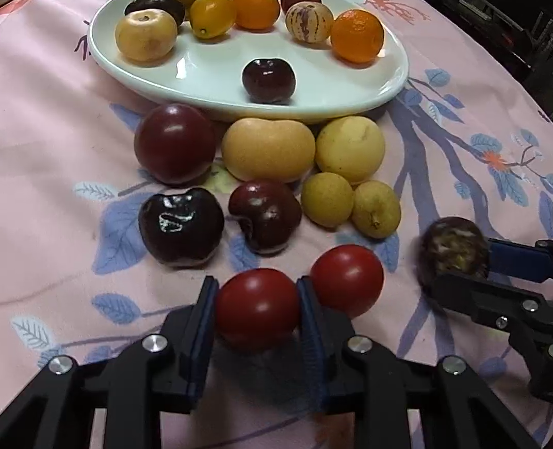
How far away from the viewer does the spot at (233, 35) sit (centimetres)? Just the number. 23.2
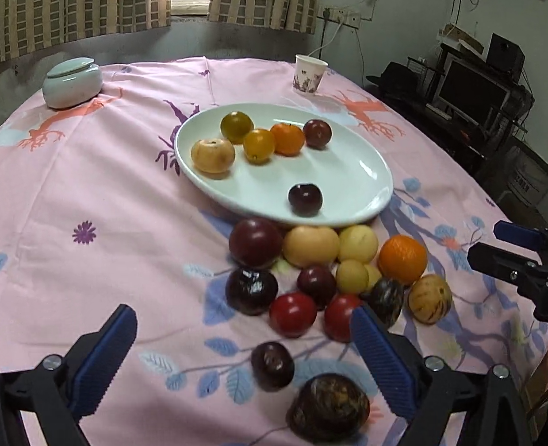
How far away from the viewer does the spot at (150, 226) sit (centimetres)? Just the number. 22.6
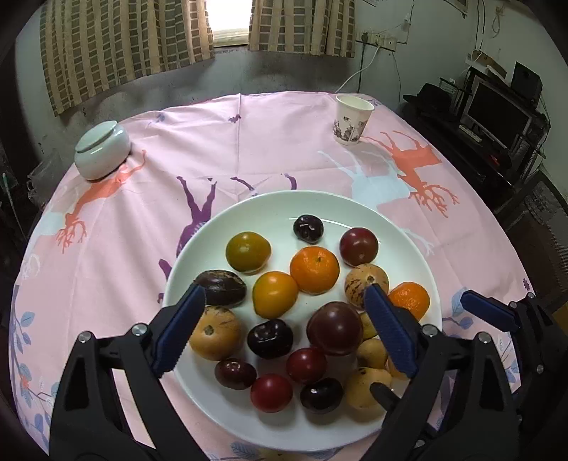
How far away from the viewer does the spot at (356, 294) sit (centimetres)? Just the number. 17.3
